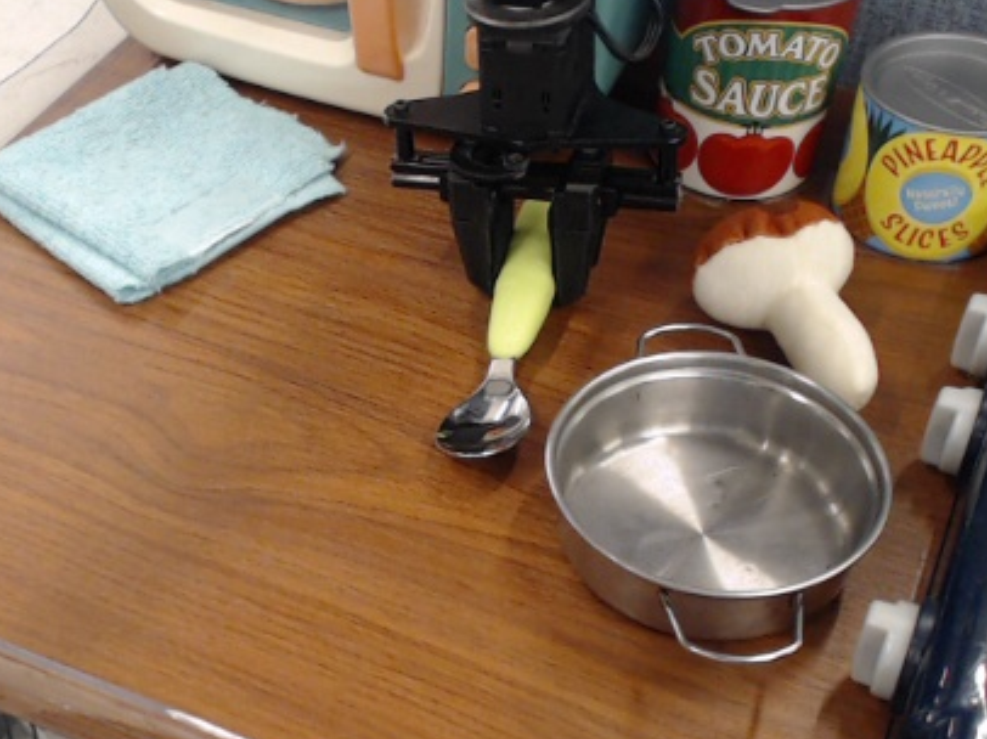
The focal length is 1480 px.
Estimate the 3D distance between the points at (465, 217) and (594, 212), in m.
0.05
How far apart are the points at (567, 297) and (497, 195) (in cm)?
4.4
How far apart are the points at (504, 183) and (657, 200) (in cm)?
5.3
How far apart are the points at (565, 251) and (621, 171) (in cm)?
3.3
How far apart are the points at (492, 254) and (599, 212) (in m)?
0.04
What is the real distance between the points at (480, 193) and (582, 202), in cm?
3.5
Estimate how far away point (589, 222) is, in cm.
49.6
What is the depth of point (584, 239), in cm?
50.2
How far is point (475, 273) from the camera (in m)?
0.53
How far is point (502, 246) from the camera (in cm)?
53.3
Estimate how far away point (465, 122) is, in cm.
49.4
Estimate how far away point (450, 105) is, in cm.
50.3
